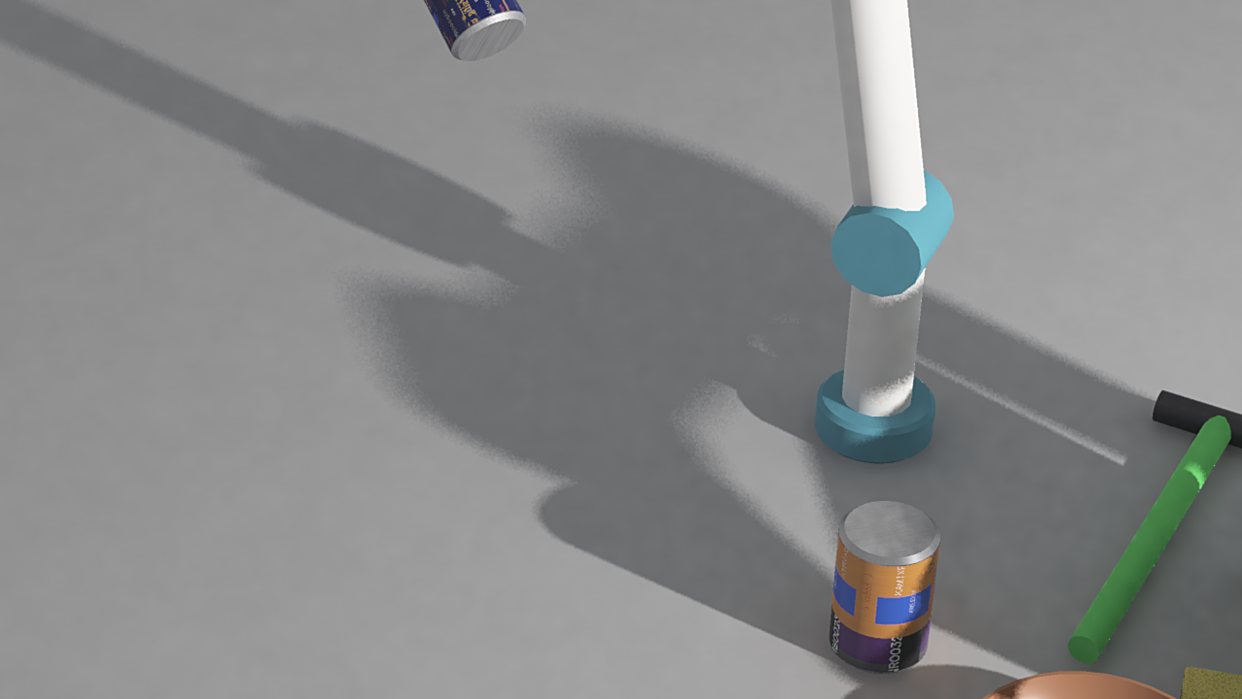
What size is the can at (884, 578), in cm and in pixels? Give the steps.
Real span ≈ 12.7 cm
Endpoints: (876, 672), (892, 501)
Span in pixels = √((892 − 876)² + (672 − 501)²) = 172 px
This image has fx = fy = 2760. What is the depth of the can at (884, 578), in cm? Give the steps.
Depth = focal length × real span / span in pixels = 2760 × 12.7 / 172 = 203.8 cm
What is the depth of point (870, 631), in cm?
201.1
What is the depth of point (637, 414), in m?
2.297
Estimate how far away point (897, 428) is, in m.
2.231
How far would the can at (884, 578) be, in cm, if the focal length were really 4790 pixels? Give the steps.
Depth = focal length × real span / span in pixels = 4790 × 12.7 / 172 = 353.7 cm
